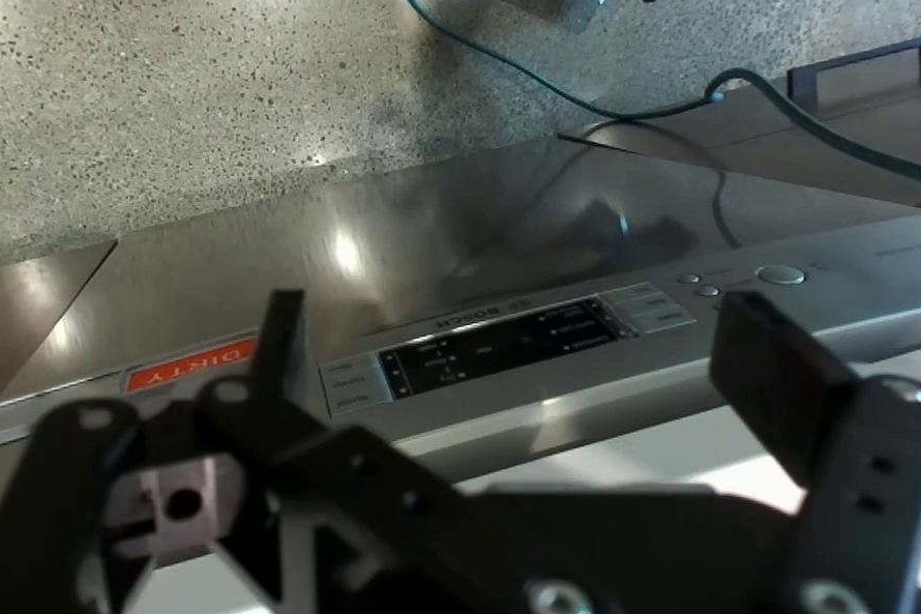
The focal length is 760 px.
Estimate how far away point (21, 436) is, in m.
0.401
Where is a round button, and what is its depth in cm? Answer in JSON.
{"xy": [775, 273], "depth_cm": 38.8}
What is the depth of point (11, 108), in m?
1.003
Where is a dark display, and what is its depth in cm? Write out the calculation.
Location: (471, 353)
Edge pixels: (385, 376), (613, 317)
Span in pixels = √((613 - 385)² + (376 - 317)²) = 236 px
Real span ≈ 11.7 cm
Depth = focal length × real span / span in pixels = 760 × 11.7 / 236 = 37.7 cm
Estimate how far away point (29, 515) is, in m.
0.089
